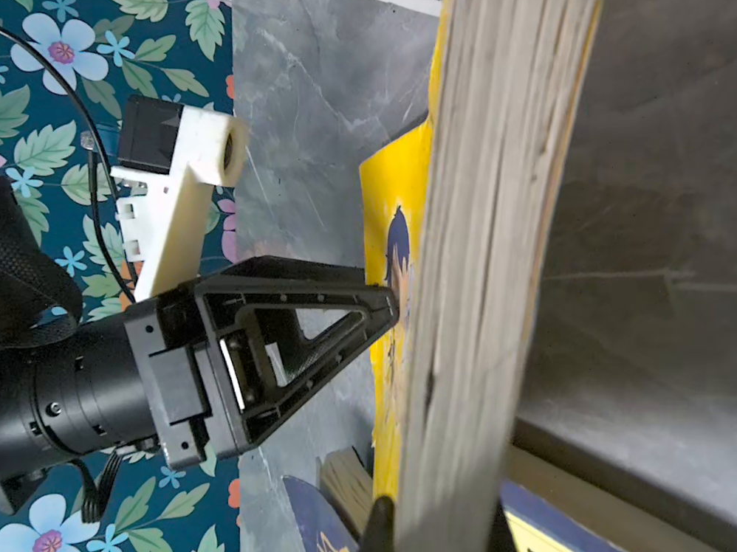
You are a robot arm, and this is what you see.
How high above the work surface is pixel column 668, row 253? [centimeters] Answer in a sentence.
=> Its height is 0.0 cm.
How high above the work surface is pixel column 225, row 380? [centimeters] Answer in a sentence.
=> Its height is 10.0 cm.
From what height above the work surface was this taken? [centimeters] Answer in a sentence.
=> It's 14.5 cm up.
